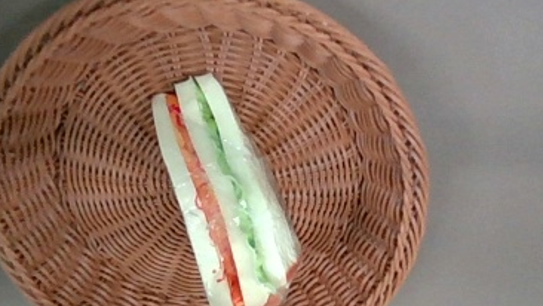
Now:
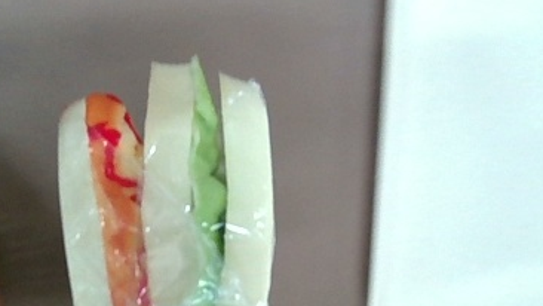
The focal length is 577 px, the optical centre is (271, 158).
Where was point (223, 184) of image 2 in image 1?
moved
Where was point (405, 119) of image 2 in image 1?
out of view
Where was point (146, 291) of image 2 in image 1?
moved
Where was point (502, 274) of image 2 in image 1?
out of view
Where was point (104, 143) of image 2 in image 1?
moved
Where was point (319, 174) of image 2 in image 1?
out of view
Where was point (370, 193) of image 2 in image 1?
out of view
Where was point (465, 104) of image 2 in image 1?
out of view
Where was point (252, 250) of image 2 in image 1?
moved
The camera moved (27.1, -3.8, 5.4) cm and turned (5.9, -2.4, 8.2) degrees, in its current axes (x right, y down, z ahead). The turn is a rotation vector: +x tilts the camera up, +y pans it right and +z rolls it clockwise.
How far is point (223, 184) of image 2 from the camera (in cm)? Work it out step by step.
In image 1: it moved, so can't triangulate
Estimated depth: about 13.5 cm
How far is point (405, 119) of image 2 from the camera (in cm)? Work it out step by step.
In image 1: out of view, so can't triangulate
Estimated depth: about 32.4 cm
